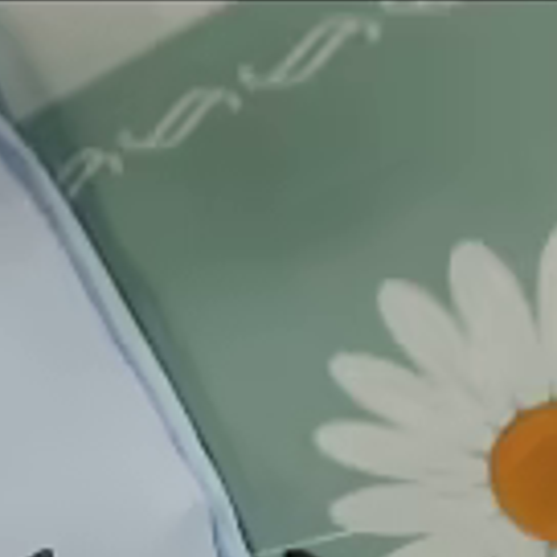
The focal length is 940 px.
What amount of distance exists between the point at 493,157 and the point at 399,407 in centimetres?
6.3

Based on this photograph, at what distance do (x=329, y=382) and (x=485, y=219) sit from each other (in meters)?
0.054

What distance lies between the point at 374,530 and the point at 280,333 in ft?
0.191

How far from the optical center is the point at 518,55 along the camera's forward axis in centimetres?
21.0

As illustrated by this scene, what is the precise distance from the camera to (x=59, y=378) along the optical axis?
26.5cm

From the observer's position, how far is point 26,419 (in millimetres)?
274

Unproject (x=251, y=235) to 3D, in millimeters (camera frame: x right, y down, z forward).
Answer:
(-7, -11, 237)

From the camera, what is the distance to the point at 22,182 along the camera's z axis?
0.251 metres

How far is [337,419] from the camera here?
0.791 ft

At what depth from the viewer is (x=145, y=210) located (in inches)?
9.57

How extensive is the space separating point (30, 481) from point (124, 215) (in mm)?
91

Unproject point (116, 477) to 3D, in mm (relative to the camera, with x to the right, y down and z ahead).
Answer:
(-47, 58, 269)

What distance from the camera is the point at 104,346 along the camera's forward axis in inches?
10.04

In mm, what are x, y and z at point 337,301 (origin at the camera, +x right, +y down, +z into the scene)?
(14, 6, 234)

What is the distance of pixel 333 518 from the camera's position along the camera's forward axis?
249mm

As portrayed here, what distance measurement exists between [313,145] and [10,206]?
0.280 feet

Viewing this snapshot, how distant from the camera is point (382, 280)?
23.0 centimetres

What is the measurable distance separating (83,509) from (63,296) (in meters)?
0.066
